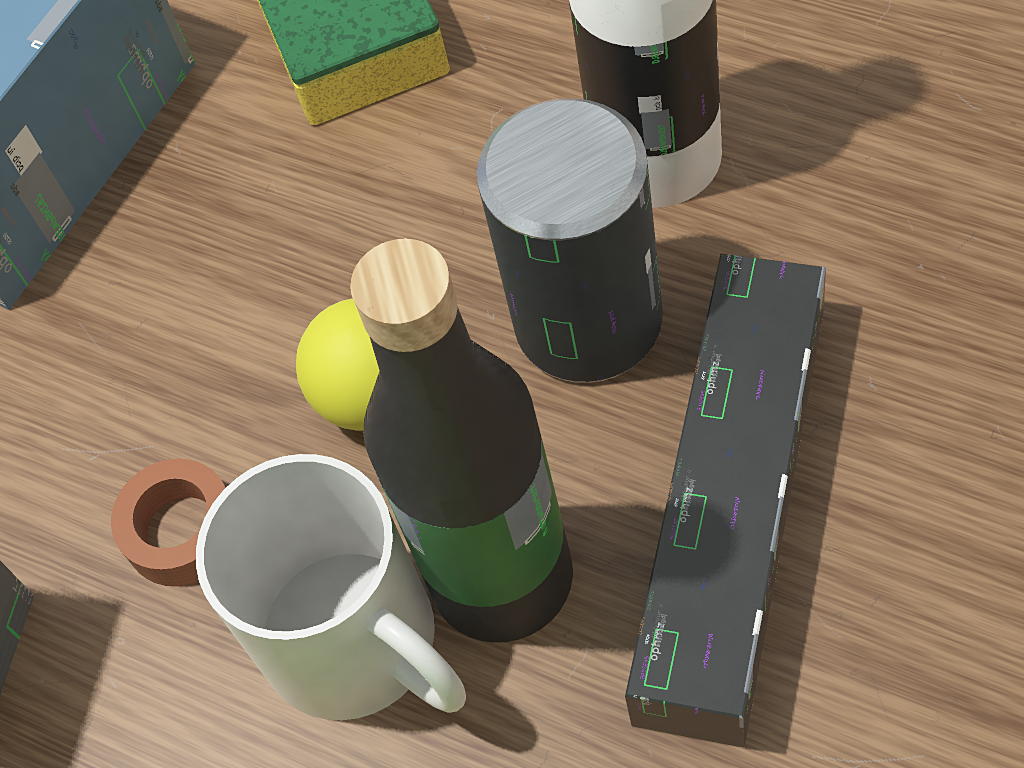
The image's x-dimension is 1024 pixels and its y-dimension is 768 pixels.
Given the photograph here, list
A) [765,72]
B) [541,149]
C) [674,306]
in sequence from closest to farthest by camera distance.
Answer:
[541,149] → [674,306] → [765,72]

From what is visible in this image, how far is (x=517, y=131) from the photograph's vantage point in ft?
2.26

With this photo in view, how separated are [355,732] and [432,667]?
0.09 m

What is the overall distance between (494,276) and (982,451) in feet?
0.75

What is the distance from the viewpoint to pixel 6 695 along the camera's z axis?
735 mm

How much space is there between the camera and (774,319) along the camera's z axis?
2.396 feet

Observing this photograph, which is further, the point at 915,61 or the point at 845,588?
the point at 915,61

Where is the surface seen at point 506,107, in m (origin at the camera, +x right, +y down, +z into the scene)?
(-0.003, -0.132, 0.848)

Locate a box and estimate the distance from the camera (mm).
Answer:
(728, 503), 694 mm

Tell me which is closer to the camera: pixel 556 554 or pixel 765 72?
pixel 556 554

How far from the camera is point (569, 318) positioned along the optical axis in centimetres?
71.9

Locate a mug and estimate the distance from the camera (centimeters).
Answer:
[311,571], 74.0 centimeters

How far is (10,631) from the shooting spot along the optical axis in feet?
2.42

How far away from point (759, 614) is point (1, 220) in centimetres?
38.3

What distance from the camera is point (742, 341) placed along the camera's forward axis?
2.387 feet

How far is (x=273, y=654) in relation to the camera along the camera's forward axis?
0.65 metres

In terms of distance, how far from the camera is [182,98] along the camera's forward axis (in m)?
0.88

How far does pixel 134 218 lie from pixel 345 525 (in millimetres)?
219

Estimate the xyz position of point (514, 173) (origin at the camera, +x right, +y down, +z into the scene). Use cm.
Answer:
(0.1, -8.1, 67.9)
